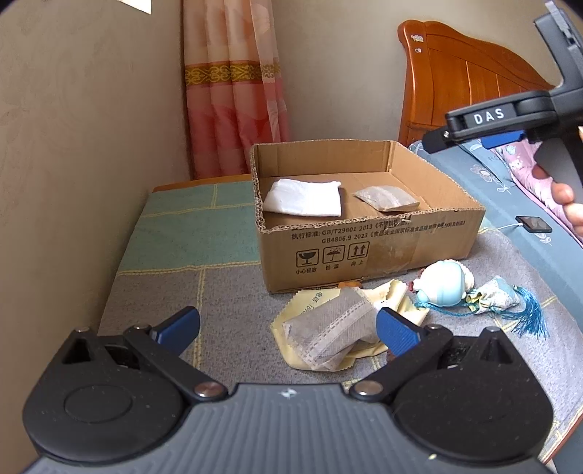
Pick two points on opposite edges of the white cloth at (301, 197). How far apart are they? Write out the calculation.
Real size ≈ 9.7 cm
Edges: (266, 196), (340, 199)
Size in the image = sqrt((340 - 266)^2 + (199 - 196)^2) = 74 px
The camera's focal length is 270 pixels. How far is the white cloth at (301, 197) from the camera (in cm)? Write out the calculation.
Distance = focal length * real size / size in the image = 270 * 9.7 / 74 = 35.4 cm
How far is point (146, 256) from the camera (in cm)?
31.3
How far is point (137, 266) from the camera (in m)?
0.298
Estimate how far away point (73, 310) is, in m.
0.203
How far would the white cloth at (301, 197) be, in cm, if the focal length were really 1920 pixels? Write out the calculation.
Distance = focal length * real size / size in the image = 1920 * 9.7 / 74 = 251.7 cm
